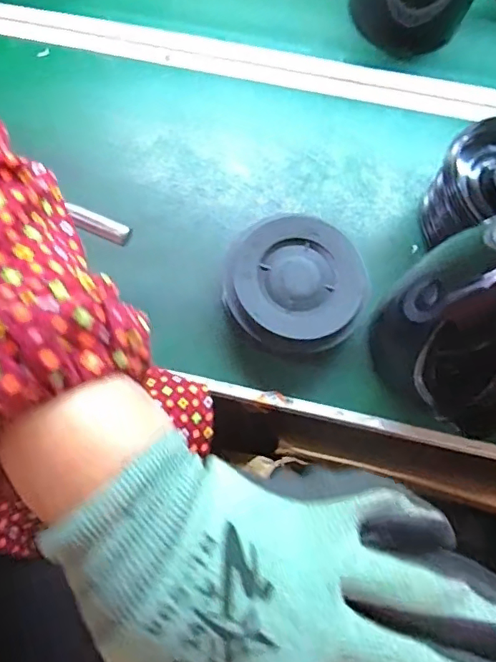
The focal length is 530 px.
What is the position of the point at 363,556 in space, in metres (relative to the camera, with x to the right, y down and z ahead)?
(0.041, 0.079, 0.212)

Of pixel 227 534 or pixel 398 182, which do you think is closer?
pixel 227 534

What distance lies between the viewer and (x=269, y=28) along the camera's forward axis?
58.0 centimetres

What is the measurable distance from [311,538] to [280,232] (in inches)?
11.59

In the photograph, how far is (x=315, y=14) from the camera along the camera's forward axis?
578 mm

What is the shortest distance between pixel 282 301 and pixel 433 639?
10.98 inches

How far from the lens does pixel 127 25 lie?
21.74 inches

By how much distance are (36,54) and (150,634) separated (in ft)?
1.853

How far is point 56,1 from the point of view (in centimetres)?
54.9

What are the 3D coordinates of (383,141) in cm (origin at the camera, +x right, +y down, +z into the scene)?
(13.9, -20.0, 54.0)

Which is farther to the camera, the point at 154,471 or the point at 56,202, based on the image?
the point at 56,202

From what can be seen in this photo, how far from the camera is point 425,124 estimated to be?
555 mm

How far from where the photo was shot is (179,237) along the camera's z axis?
499 mm

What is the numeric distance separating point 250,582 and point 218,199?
37.9 centimetres

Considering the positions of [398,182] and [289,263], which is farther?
[398,182]

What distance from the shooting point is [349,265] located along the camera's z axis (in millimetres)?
454

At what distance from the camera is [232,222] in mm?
506

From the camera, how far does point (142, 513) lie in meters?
0.207

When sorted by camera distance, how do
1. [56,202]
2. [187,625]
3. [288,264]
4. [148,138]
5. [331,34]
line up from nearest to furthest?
[187,625] < [56,202] < [288,264] < [148,138] < [331,34]

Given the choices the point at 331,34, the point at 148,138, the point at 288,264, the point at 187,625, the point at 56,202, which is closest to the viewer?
the point at 187,625

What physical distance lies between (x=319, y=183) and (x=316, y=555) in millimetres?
390

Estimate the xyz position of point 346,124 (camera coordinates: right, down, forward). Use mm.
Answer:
(103, -222, 545)

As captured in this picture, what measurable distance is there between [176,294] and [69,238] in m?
0.208
